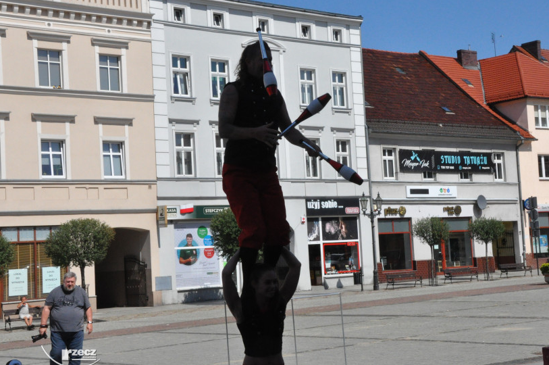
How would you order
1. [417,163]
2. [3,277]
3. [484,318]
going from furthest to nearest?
[417,163]
[3,277]
[484,318]

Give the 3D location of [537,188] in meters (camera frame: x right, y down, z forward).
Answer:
(14.29, 0.35, 46.72)

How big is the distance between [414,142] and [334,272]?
26.0 feet

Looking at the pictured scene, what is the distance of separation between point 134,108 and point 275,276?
93.1ft

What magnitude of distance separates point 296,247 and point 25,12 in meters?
14.6

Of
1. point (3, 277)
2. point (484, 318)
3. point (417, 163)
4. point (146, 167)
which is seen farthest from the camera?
point (417, 163)

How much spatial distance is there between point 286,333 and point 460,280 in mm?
29074

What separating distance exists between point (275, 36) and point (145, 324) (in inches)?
654

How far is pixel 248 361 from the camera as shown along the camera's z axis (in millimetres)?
4964

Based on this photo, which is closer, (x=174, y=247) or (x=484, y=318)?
(x=484, y=318)

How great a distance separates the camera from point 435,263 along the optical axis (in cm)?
4239

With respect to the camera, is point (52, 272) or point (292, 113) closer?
point (52, 272)

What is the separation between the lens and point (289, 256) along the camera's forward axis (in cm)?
518

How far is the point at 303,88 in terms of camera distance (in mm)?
38198

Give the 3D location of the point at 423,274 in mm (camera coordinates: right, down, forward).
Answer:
(7107, 4378, 41263)

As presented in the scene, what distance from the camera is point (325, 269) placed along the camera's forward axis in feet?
125

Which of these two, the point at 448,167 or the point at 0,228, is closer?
the point at 0,228

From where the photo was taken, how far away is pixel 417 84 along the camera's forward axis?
46902mm

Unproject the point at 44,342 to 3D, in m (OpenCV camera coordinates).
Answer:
(-5.27, 3.67, 20.04)

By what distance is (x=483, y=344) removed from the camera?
1376cm

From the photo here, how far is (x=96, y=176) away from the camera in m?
31.3

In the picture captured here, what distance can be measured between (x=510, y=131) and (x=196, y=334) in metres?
30.7

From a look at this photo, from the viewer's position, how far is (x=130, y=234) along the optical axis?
110ft
